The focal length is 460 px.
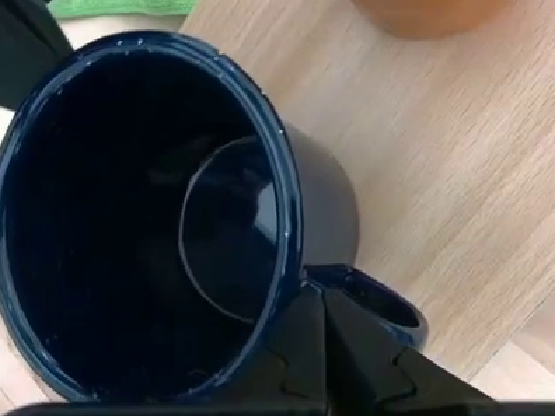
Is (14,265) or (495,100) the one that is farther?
(495,100)

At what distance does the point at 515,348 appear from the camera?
7.75 inches

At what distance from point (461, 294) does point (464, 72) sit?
3.24 inches

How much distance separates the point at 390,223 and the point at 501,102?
2.30 inches

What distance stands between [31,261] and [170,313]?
0.051 metres

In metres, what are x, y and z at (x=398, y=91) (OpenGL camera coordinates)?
(0.047, 0.045, -0.177)

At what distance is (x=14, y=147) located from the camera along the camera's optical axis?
0.128m

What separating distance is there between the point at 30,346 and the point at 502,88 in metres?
0.175

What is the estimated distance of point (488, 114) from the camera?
0.539 feet

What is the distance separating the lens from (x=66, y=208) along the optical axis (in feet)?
0.484

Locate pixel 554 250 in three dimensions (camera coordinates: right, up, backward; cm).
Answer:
(9.6, -1.5, -15.4)

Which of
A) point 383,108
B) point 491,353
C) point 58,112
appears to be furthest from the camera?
point 383,108

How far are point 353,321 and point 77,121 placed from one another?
10.1 cm

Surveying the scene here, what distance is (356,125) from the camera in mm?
184

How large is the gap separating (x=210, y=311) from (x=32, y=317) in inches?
2.56

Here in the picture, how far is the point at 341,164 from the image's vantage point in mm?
185

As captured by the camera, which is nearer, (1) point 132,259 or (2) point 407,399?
(2) point 407,399

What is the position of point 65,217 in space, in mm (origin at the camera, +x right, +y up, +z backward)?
(-69, -3, -148)

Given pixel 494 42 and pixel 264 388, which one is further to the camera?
pixel 494 42

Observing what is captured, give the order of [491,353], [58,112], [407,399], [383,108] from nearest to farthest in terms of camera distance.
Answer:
[407,399], [58,112], [491,353], [383,108]

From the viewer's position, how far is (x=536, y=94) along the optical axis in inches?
6.25

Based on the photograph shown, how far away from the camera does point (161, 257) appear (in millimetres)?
177

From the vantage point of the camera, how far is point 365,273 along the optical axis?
0.178m
